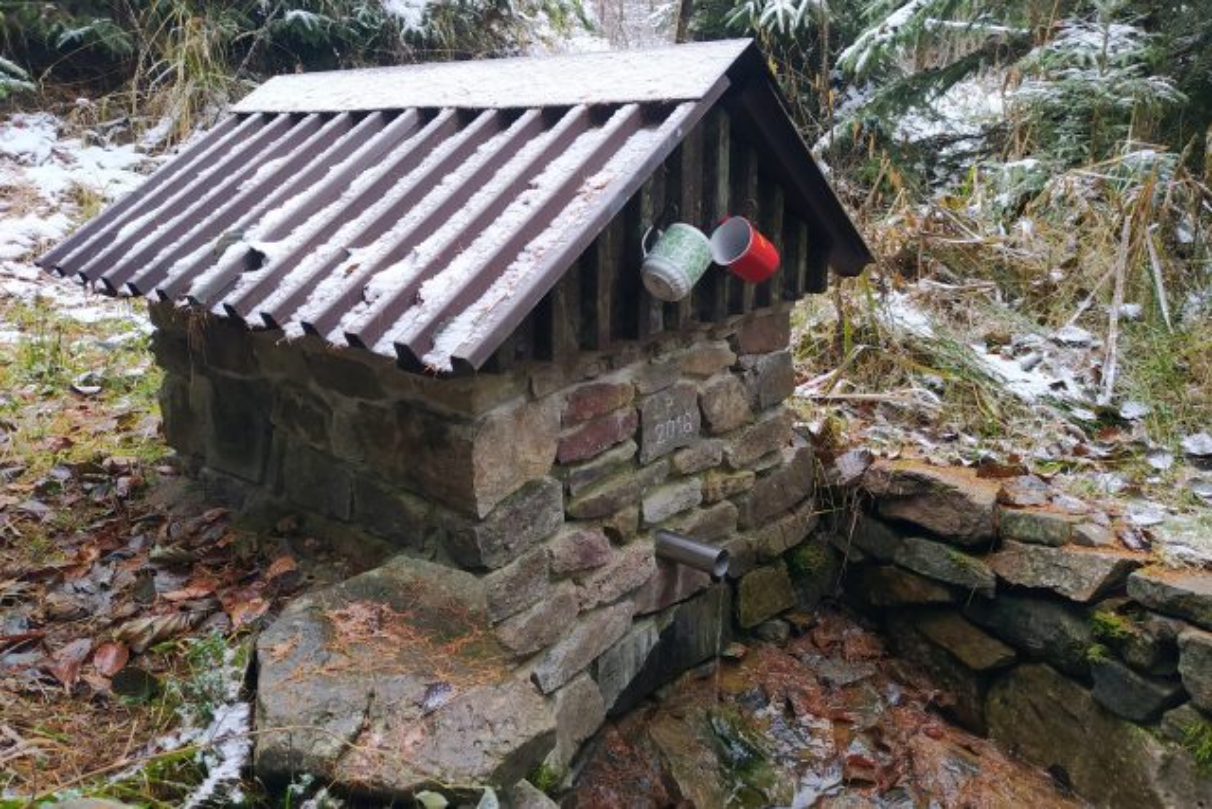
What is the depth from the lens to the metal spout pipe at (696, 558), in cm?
321.9
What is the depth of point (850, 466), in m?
4.039
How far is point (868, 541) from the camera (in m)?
4.035
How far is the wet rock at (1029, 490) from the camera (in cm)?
369.5
